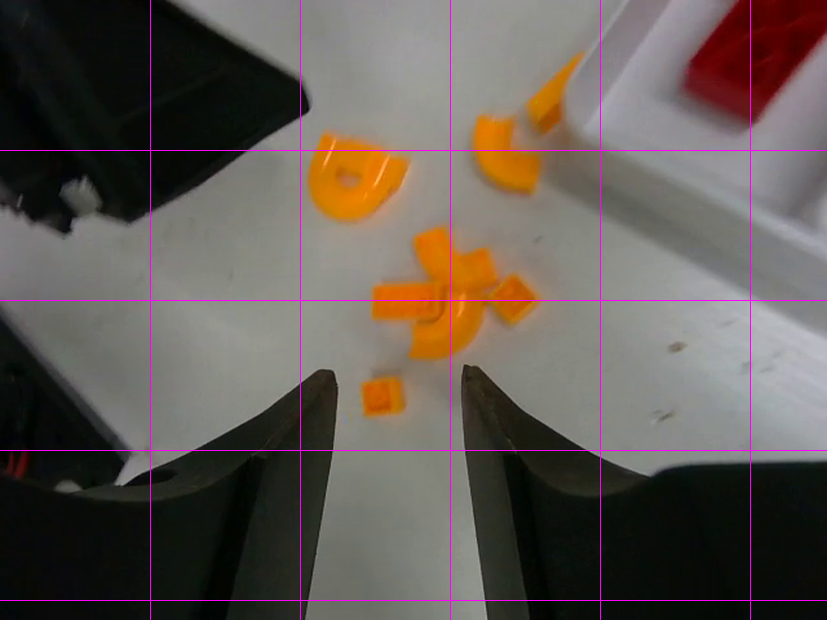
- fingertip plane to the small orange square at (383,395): 4cm
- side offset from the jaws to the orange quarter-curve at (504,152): 4cm to the right
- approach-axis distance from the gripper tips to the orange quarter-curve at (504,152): 12cm
